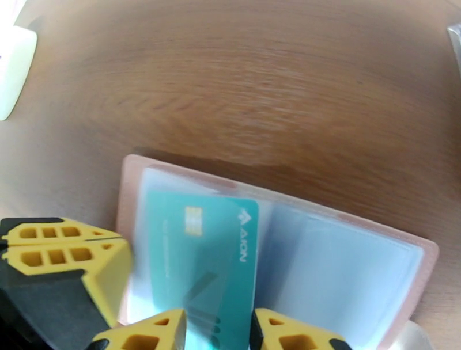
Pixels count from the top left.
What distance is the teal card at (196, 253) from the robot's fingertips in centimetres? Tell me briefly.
Estimated at 2.9 centimeters.
